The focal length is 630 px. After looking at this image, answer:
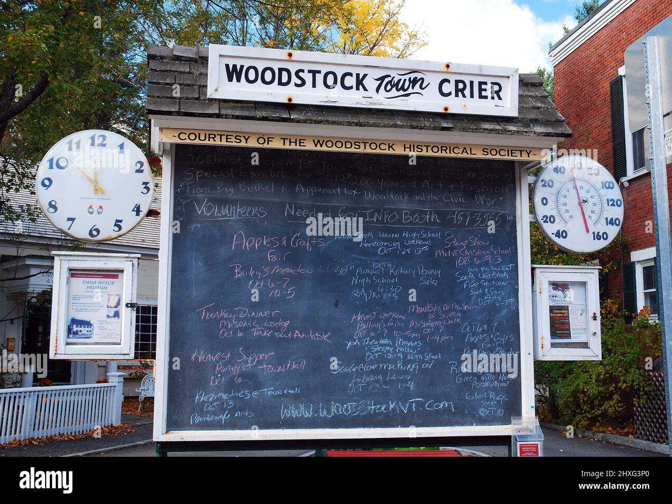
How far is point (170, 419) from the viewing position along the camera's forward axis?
17.7 feet

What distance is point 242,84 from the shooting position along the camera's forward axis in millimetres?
5326

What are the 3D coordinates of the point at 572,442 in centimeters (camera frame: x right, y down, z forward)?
(433, 348, 1153)

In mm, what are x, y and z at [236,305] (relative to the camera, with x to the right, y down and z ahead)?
(-879, 475, 5556)

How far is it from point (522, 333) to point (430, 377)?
0.99m

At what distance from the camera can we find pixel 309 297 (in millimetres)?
5671

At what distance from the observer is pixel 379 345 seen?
575 centimetres

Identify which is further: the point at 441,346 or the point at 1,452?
the point at 1,452

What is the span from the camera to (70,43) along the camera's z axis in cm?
1153

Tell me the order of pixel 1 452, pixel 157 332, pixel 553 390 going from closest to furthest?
pixel 157 332 < pixel 1 452 < pixel 553 390

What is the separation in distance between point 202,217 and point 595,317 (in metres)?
3.89

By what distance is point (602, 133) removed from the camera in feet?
47.2

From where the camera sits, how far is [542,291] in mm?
6064

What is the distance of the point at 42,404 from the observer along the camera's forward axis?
12.0 metres

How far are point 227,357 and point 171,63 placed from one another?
2.63 meters

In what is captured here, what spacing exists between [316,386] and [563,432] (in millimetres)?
8980

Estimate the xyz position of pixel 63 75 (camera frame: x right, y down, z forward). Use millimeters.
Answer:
(-4810, -3106, 11090)

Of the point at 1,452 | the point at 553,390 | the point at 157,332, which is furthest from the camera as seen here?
the point at 553,390

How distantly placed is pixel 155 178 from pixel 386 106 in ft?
49.1

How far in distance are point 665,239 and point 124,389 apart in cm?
1706

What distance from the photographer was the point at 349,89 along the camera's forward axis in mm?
5500

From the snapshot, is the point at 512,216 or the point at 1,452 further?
the point at 1,452

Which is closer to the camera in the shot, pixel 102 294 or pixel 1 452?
pixel 102 294
